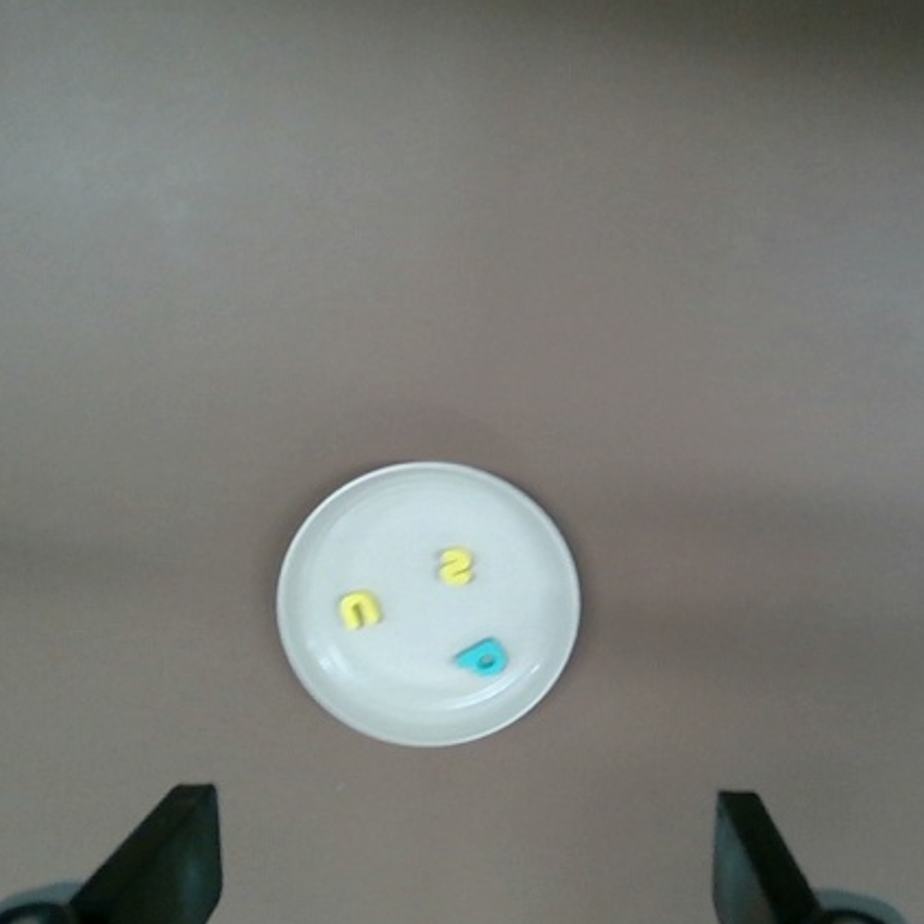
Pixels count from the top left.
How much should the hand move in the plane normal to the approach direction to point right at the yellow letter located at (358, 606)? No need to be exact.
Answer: It's 10 centimetres left and 6 centimetres down.
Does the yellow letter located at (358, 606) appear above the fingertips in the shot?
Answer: Yes.
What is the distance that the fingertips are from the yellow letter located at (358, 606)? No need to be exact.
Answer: Looks like 43 centimetres.
